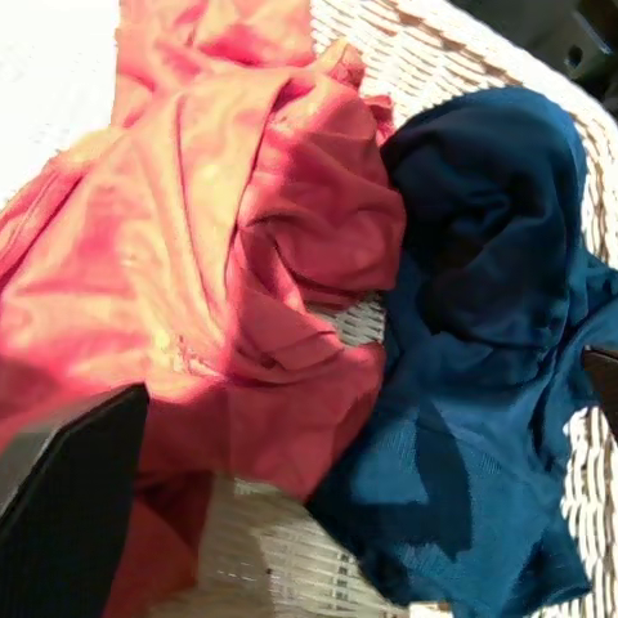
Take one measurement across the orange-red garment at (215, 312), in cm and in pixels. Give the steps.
True span ≈ 15.8 cm
Opposite edges: (18, 195), (371, 404)
Span in the image = √((371 − 18)² + (404 − 195)²) = 410 px
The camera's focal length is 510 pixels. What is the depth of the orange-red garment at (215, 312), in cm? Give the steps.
Depth = focal length × true span ÷ span in the image = 510 × 15.8 ÷ 410 = 19.7 cm
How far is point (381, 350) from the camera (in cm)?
22.8
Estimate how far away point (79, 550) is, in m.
0.073
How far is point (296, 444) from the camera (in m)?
0.206
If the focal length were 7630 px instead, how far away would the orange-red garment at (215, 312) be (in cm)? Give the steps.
Depth = focal length × true span ÷ span in the image = 7630 × 15.8 ÷ 410 = 294.0 cm
